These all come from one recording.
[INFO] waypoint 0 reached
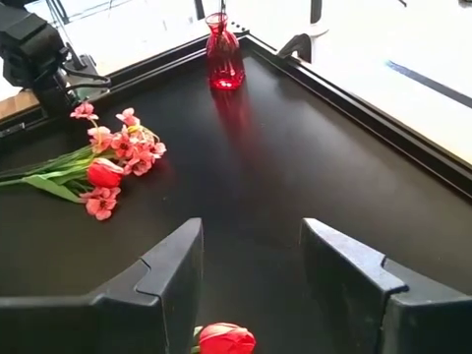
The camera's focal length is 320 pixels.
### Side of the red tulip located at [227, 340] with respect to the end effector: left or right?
left

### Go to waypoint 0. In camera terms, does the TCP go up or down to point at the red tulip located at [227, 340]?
down

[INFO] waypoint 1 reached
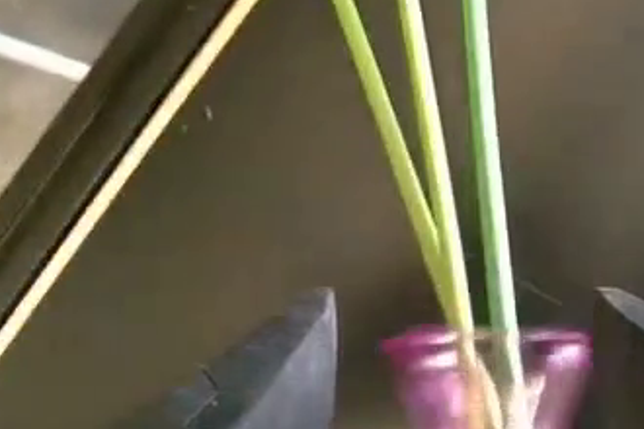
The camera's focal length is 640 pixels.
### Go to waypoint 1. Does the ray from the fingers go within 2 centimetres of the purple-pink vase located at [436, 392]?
no

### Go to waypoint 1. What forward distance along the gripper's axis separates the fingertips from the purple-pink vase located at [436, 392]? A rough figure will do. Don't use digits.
two centimetres

